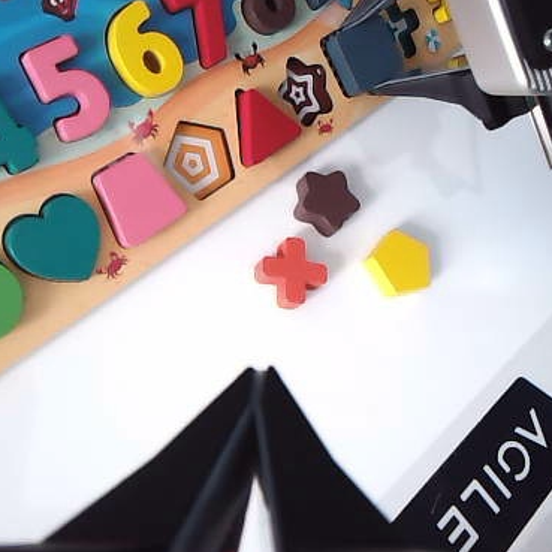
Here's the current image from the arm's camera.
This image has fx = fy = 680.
Q1. Report x, y, z in centimeters for the black label, relative to the camera, with axes x forward, y left, z up.
A1. [36.4, -10.1, -11.1]

Q2. Can you work out the 3D position of the red cross relative to the camera? Please use x forward, y left, z up and give the numbers in centimeters.
A2. [29.6, 0.3, 0.7]

Q3. Relative to the camera, where is the yellow pentagon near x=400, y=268? Axes are x forward, y left, z up; units are centimeters.
A3. [31.9, -4.9, 0.8]

Q4. Report x, y, z in centimeters for the dark brown star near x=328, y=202, relative to the camera, with axes x forward, y left, z up.
A4. [30.9, -1.5, 3.8]

